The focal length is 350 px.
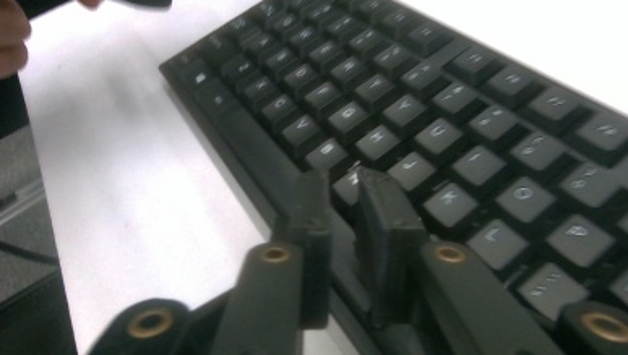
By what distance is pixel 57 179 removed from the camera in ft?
0.650

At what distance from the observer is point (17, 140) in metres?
1.254

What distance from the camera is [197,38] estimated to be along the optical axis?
0.247m

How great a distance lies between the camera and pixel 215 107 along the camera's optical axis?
0.177 metres

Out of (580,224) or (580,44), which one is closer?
(580,224)

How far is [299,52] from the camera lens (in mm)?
187

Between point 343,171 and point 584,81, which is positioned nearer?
point 343,171

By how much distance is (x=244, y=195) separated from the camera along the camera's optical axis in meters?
0.165

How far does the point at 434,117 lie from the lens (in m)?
0.145

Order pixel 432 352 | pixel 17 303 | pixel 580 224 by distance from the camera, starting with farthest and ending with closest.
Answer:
1. pixel 17 303
2. pixel 580 224
3. pixel 432 352

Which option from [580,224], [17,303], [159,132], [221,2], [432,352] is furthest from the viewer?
[17,303]

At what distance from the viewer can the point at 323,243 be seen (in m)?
0.073

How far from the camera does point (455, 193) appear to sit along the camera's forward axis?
124 mm

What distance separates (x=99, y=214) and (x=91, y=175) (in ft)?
0.095

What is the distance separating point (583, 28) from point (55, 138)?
0.310 metres

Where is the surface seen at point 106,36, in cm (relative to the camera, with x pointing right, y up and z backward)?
(-16.3, 11.1, -27.3)

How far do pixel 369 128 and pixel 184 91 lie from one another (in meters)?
0.107

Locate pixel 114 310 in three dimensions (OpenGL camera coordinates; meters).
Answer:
(-0.084, -0.056, -0.148)

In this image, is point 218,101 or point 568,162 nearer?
point 568,162

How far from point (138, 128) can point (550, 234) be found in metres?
0.208

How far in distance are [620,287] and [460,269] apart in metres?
0.069

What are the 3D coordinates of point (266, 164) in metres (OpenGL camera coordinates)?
(-0.020, 0.006, -0.152)

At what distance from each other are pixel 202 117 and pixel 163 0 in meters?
0.066
